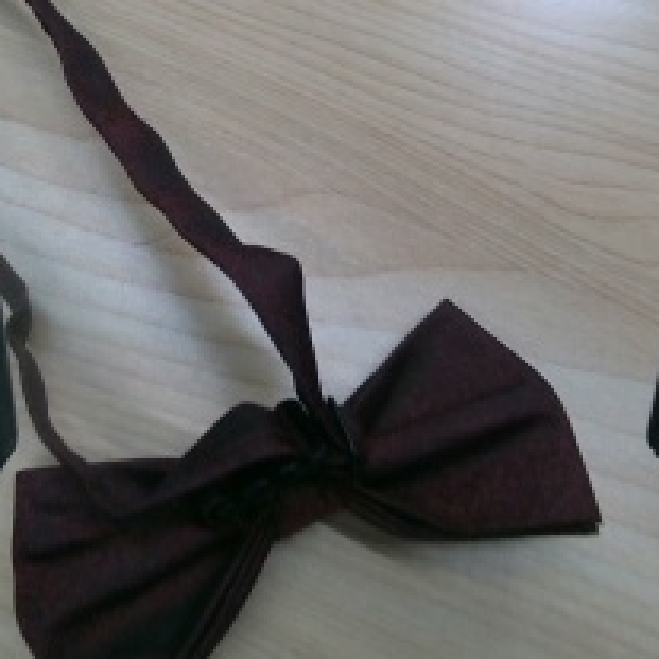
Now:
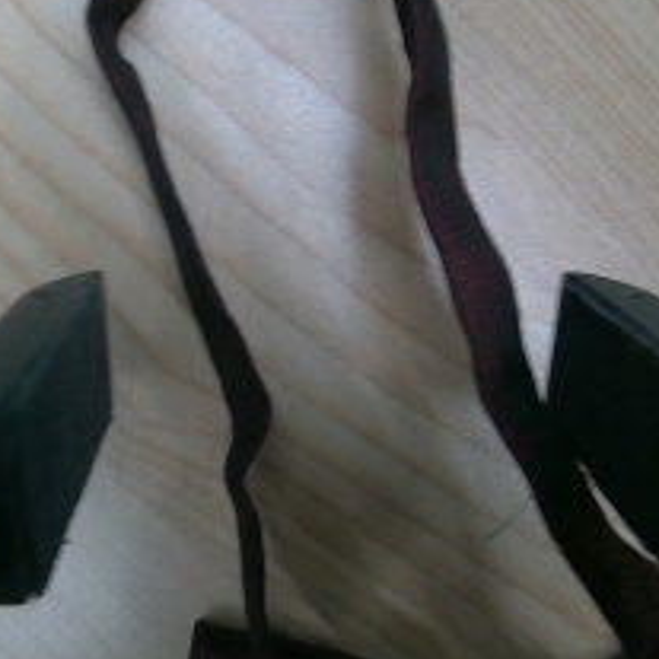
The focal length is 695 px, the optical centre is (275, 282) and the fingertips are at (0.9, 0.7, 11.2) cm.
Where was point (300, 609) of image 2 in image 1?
[98, 442]
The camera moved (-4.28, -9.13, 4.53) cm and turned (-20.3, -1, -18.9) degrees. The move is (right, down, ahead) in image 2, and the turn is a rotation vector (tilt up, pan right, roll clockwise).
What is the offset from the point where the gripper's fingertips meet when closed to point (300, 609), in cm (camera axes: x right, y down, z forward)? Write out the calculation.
Same point in image 1: (98, 442)
Lens distortion: small
Without the rotation = (98, 442) rotated by (20.3, 1, 18.9) degrees = (110, 133)
Shift in y = 133 − 609 = -476 px
Pixels from centre = 133 − 282 = -149 px
Depth = (focal length × move down − pixels from centre × move ahead) ÷ shift = (695 × (-9.13) − (-149) × 4.53) ÷ (-476) = (-6345.35 − (-674.97)) ÷ (-476) = -5670.38 ÷ (-476) = 11.9 cm
Right of the camera = (x − centre x) × depth ÷ focal length = (300 − 275) × 11.9 ÷ 695 = 0.4 cm
Down from the camera = (y − centre y) × depth ÷ focal length = (609 − 282) × 11.9 ÷ 695 = 5.6 cm
Offset = (right, down, depth) − fingertips = (0.4, 5.6, 11.9) − (0.9, 0.7, 11.2) = (-0.5, 4.9, 0.7) cm
Would closing now pinch that exact spot? no
